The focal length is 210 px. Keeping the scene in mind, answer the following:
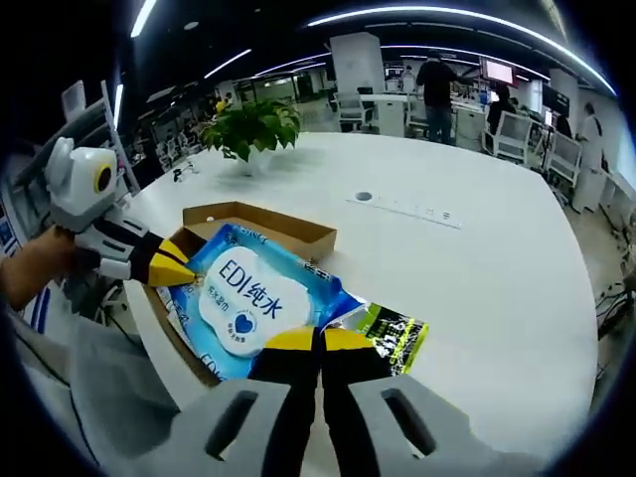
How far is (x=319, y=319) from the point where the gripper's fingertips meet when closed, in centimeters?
1.1

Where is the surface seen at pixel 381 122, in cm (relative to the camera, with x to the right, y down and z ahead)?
(91.9, -165.5, 267.8)

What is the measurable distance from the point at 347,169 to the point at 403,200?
0.251 metres

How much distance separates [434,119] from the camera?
204.2cm

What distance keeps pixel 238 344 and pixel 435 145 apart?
98.0 centimetres

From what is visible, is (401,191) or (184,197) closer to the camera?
(401,191)

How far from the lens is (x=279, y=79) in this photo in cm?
477.6

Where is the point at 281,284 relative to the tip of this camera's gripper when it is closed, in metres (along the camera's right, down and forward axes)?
(-0.039, -0.019, 0.023)

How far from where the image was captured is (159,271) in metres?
0.145

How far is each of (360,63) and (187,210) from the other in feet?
18.333

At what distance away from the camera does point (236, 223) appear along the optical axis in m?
0.476

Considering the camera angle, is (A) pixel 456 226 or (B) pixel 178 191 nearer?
(A) pixel 456 226

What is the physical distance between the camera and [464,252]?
0.330m

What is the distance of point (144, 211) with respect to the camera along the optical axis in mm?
815

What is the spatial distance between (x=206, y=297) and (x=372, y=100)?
3.372 metres

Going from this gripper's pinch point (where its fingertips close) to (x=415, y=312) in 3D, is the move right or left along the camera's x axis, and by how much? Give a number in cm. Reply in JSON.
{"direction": "right", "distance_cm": 13.2}

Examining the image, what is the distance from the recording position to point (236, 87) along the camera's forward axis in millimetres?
4838

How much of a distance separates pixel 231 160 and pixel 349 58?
5.072m

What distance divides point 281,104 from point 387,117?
2560 mm

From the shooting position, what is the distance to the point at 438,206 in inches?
17.57

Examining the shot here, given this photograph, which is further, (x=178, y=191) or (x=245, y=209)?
(x=178, y=191)

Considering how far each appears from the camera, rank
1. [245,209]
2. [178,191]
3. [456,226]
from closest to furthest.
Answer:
[456,226], [245,209], [178,191]

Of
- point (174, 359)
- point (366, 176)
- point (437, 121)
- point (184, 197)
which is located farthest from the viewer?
point (437, 121)

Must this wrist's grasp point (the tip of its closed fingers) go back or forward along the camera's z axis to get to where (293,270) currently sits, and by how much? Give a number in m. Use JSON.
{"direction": "forward", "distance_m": 0.027}

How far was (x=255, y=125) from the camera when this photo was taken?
61.4cm

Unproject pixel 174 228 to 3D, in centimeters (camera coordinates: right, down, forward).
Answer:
(-49.1, -2.3, 59.2)

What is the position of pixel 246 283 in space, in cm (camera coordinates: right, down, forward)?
(-5.7, 3.9, 15.7)
